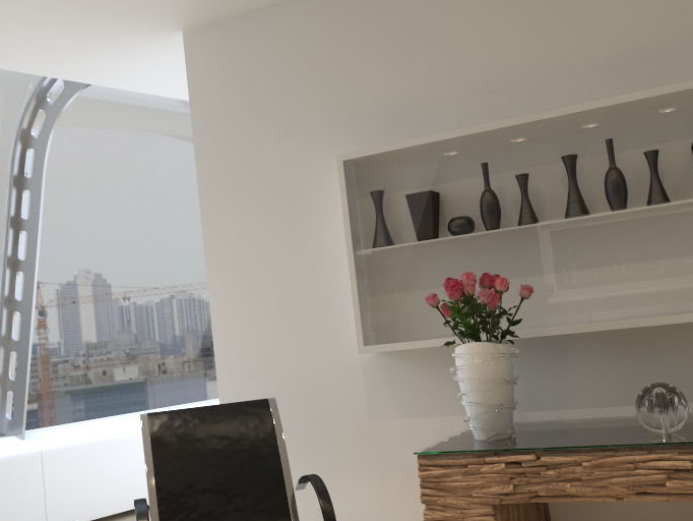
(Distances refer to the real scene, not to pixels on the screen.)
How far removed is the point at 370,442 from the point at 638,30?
216cm

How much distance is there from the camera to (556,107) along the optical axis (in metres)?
3.93

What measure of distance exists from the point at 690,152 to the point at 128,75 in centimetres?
331

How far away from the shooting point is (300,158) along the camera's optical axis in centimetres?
445

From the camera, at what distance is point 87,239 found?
6975 millimetres

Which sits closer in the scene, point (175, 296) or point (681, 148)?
point (681, 148)

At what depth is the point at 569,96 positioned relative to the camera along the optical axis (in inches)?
154

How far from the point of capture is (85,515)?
6503 mm

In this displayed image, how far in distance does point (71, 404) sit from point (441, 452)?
15.0ft

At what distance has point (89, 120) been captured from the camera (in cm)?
669

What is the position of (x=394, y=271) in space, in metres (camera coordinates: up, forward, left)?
(-0.05, 4.04, -0.21)

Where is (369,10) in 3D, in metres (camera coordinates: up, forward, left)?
(1.19, 4.31, -0.11)

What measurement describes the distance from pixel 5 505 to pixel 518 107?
14.3ft

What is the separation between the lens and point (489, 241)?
3864 millimetres

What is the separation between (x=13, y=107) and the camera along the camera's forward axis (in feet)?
20.3

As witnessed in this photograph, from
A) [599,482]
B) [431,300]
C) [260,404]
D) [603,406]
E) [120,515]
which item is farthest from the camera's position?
[120,515]

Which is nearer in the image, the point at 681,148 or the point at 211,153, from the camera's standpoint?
the point at 681,148

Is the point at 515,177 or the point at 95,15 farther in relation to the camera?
the point at 95,15

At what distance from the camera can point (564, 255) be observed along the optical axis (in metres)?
3.73

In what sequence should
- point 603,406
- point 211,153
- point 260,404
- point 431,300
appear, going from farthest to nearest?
point 211,153, point 260,404, point 603,406, point 431,300

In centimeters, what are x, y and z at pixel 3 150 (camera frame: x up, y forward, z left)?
(78, 628, 243)

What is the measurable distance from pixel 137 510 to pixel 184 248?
4.52m

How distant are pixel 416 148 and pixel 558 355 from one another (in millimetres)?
1087
